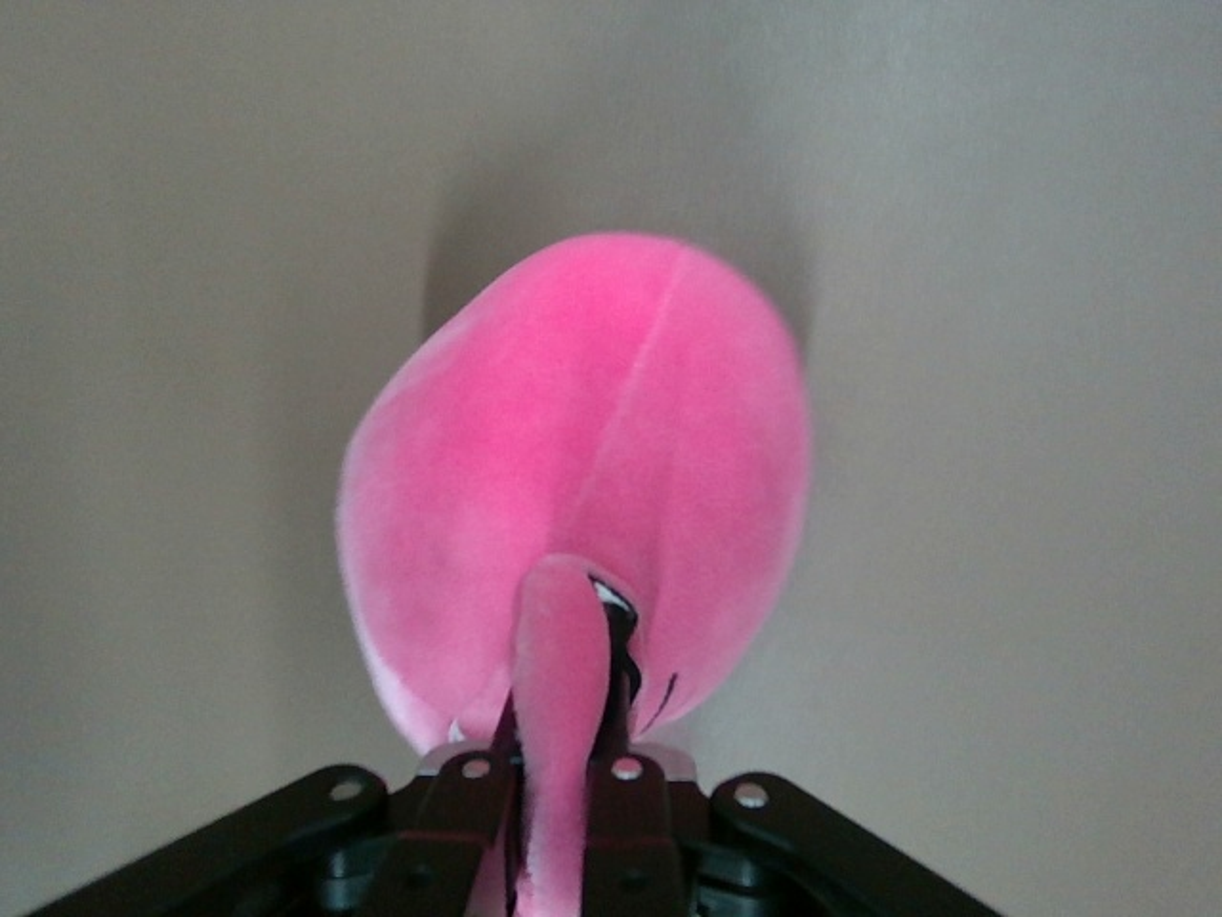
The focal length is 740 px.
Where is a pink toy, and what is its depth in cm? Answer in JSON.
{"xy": [604, 425], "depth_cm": 17.9}
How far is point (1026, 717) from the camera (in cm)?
32.2
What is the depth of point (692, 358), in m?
0.202
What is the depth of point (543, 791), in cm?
12.3
